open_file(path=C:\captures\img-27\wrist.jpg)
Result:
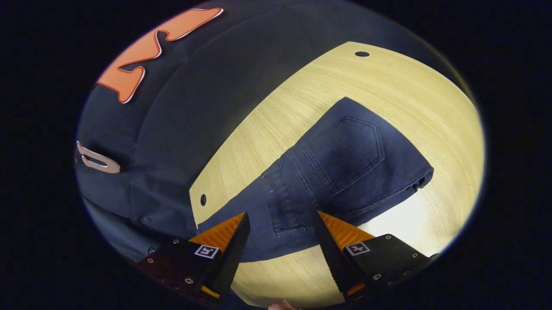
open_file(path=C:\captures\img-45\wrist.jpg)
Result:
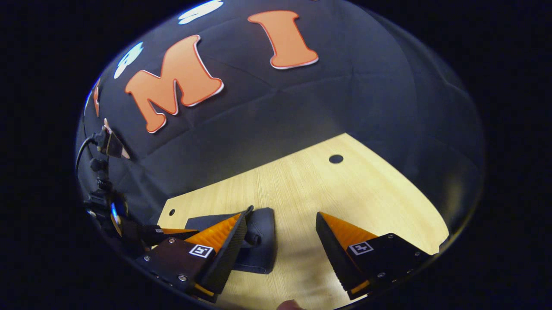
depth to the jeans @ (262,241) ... 28 centimetres
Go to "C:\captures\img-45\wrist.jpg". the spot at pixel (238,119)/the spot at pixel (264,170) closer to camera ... the spot at pixel (238,119)
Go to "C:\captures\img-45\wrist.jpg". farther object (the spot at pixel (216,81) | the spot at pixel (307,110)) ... the spot at pixel (307,110)
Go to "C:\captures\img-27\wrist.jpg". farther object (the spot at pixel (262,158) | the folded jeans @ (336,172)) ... the spot at pixel (262,158)
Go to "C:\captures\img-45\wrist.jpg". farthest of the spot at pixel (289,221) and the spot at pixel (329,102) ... the spot at pixel (329,102)
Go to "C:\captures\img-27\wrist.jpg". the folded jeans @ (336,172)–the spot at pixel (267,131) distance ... 24 centimetres
